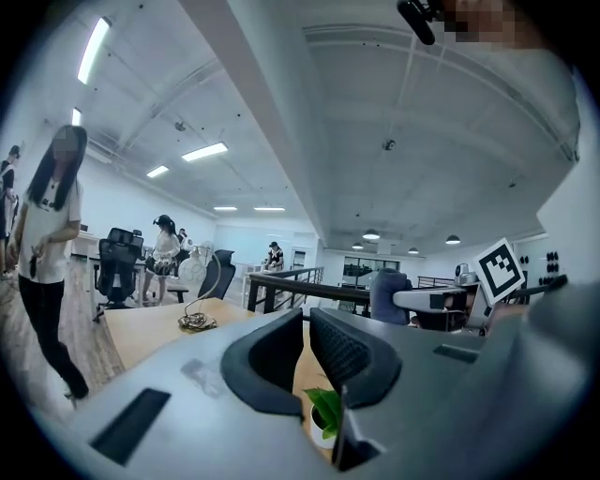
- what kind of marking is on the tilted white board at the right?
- black and white square marker pattern
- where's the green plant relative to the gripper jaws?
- It's just below the jaws, near the bottom of the view.
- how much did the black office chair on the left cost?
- Can't tell the chair's price from a photo.
- Guess how far the point located at (386, 293) is from the lens.
- About 0.193 m
